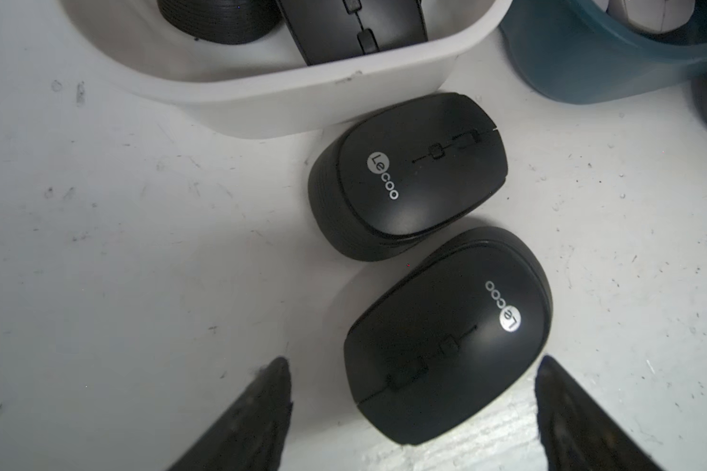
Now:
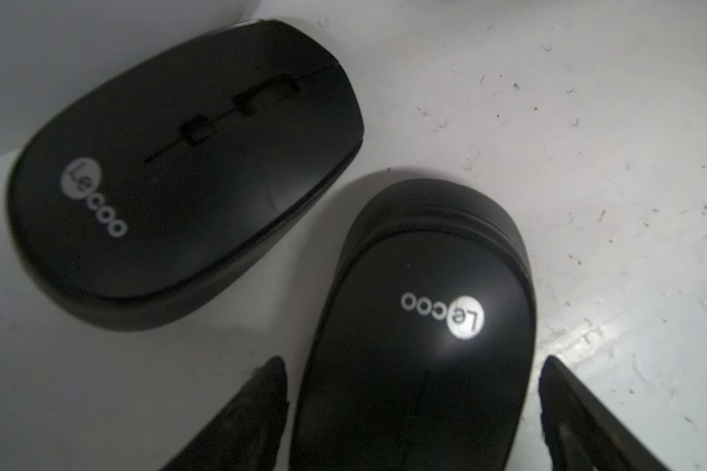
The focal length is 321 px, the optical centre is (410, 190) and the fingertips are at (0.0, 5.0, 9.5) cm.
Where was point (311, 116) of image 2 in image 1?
[486, 157]
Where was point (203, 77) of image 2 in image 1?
[437, 122]
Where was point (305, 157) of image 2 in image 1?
[480, 180]
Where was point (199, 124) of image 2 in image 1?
[437, 148]
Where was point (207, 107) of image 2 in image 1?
[441, 139]
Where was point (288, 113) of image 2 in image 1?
[475, 152]
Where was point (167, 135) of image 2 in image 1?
[423, 150]
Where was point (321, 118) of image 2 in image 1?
[490, 160]
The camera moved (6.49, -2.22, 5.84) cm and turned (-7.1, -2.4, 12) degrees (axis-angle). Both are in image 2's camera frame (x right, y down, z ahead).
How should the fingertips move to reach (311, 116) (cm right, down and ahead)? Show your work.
Same point in image 1: (486, 157)
Lens distortion: small
Without the rotation = (486, 157) rotated by (7.1, 2.4, -12) degrees = (489, 99)
Parallax in x = 489 - 311 = 178 px
Pixels from centre = 489 - 410 = 79 px
Depth = (focal length × move right - pixels from centre × move ahead) / parallax = (321 × 6.49 - 79 × 5.84) / 178 = (2083.29 - 461.36) / 178 = 1621.93 / 178 = 9.1 cm
Right of the camera = (x - centre x) × depth / focal length = (311 - 410) × 9.1 / 321 = -2.8 cm
Down from the camera = (y - centre y) × depth / focal length = (116 - 190) × 9.1 / 321 = -2.1 cm
Offset = (right, down, depth) - fingertips = (-2.8, -2.1, 9.1) - (0.0, 5.0, 9.5) = (-2.8, -7.1, -0.4) cm
If I closed now, would that point be between the fingertips? no
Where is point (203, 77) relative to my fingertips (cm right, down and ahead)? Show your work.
Same point in image 1: (437, 122)
Lens distortion: small
Without the rotation = (437, 122) rotated by (7.1, 2.4, -12) degrees = (432, 73)
Parallax in x = 432 - 203 = 229 px
Pixels from centre = 432 - 410 = 22 px
Depth = (focal length × move right - pixels from centre × move ahead) / parallax = (321 × 6.49 - 22 × 5.84) / 229 = (2083.29 - 128.48) / 229 = 1954.81 / 229 = 8.5 cm
Right of the camera ≈ -5.5 cm
Down from the camera ≈ -2.8 cm
Offset = (right, down, depth) - fingertips = (-5.5, -2.8, 8.5) - (0.0, 5.0, 9.5) = (-5.5, -7.8, -1.0) cm
If I closed now, would that point be between the fingertips? no
